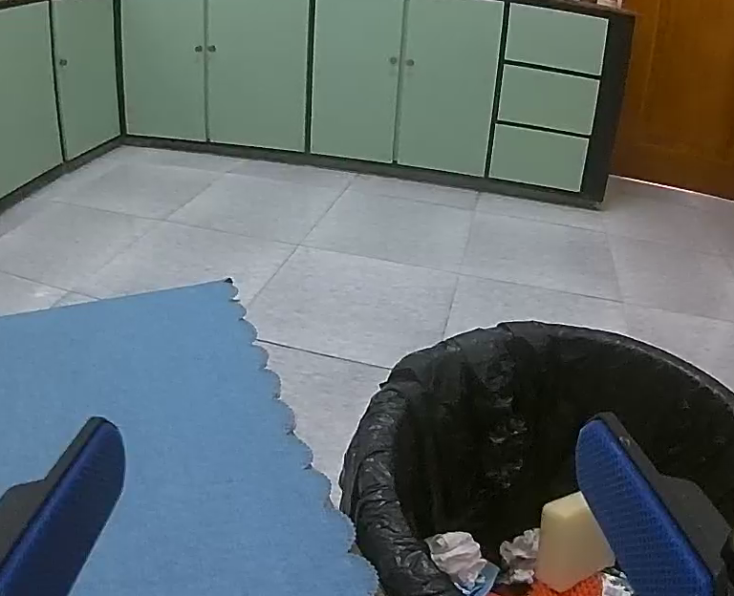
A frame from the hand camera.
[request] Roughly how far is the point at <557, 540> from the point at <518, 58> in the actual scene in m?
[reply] 1.83 m
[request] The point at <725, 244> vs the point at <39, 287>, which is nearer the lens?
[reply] the point at <39, 287>
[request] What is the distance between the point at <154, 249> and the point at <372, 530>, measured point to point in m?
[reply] 1.51 m
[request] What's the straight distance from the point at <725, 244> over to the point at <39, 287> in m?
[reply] 2.38 m
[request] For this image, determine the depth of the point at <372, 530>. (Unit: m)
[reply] 0.33 m
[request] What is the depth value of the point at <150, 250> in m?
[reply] 1.67 m
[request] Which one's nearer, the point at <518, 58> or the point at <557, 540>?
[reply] the point at <557, 540>
